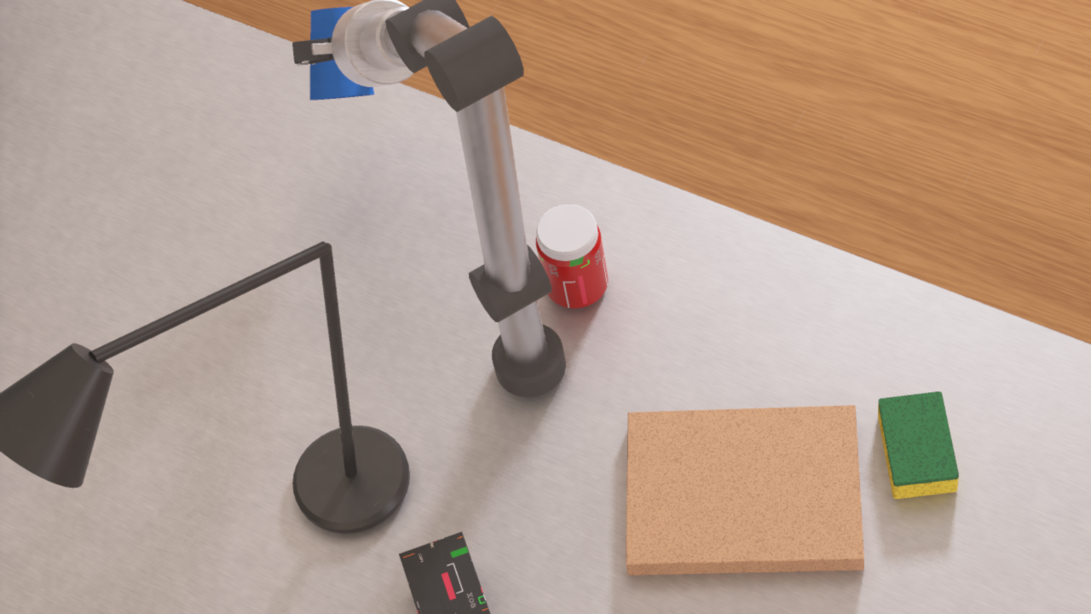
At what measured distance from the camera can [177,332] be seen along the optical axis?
2.17 metres

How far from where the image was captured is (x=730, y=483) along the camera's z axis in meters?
1.96

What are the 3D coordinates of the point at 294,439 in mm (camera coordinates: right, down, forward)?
(-254, 134, 2078)

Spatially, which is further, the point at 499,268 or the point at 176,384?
the point at 176,384

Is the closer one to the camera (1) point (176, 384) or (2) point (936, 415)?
(2) point (936, 415)

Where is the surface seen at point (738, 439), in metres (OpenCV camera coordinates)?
(0.187, 0.129, 1.989)

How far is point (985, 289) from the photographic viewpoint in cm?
287.4

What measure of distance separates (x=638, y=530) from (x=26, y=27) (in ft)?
3.33

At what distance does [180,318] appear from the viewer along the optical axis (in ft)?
5.49

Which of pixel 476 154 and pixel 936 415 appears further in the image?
pixel 936 415

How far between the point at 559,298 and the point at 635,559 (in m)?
0.31

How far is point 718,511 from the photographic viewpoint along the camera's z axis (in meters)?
1.95

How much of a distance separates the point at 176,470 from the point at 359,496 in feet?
0.66

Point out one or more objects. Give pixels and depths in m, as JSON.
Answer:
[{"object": "box", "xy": [743, 491], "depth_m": 1.957}, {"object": "jar", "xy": [572, 256], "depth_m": 2.042}]

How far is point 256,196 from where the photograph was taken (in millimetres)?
2254

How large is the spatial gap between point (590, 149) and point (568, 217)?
1043 mm

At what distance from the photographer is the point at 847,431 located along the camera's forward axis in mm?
1979

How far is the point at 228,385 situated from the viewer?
2124mm
